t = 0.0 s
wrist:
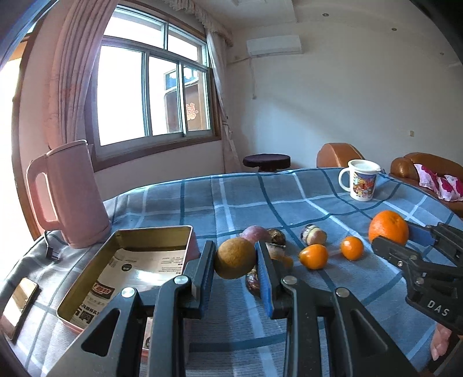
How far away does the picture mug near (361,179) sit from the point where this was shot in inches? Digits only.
14.8

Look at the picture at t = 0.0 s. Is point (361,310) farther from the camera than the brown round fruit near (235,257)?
nope

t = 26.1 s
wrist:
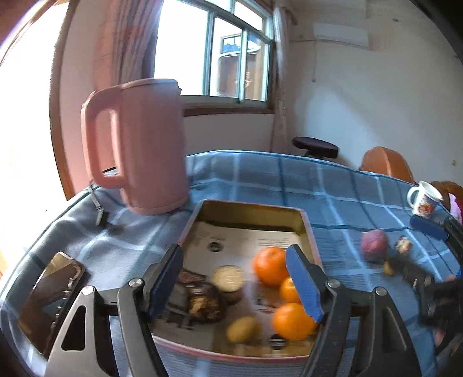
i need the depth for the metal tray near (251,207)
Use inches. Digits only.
10.1

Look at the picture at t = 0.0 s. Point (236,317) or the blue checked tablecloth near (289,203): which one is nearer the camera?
point (236,317)

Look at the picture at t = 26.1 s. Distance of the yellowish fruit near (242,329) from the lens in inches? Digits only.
4.8

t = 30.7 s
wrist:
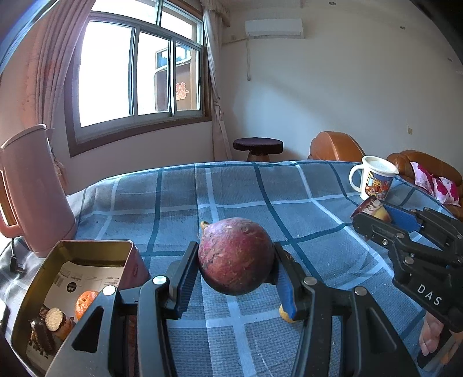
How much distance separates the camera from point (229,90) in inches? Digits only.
88.3

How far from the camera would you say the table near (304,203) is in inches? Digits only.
13.4

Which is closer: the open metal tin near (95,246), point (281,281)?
point (281,281)

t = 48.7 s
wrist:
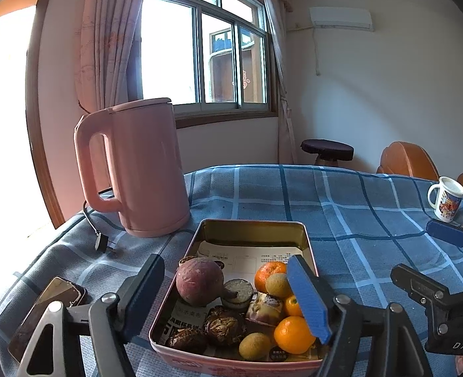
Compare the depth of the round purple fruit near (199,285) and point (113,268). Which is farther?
point (113,268)

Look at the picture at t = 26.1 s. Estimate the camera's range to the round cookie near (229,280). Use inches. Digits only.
6.2

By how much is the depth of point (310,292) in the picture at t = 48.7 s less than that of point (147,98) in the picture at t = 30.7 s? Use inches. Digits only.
47.4

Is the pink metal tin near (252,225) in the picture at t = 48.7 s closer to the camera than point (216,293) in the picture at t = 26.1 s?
nope

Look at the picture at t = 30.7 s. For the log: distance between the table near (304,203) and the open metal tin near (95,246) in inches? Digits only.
14.4

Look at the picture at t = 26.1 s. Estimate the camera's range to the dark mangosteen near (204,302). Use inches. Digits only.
5.1

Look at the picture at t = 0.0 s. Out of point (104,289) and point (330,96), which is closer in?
point (104,289)

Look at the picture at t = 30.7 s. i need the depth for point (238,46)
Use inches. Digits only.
73.4

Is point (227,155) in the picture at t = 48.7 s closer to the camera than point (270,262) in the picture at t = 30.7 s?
nope

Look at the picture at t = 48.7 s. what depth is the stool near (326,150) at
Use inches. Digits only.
77.6

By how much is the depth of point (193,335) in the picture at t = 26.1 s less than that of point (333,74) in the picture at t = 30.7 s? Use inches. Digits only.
60.7

